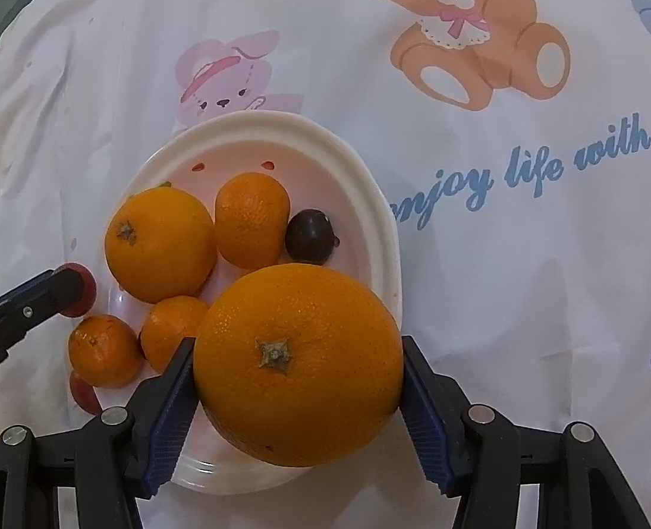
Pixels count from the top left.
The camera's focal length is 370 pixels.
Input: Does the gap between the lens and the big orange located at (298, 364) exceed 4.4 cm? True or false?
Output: true
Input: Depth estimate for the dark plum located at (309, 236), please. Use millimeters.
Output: roughly 166 mm
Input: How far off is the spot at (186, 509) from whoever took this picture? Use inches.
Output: roughly 6.5 in
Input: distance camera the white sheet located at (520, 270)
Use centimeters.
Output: roughly 13.5 cm
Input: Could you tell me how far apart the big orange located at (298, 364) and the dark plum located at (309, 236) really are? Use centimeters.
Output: roughly 8.8 cm
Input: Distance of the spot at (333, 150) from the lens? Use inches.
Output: roughly 6.3 in
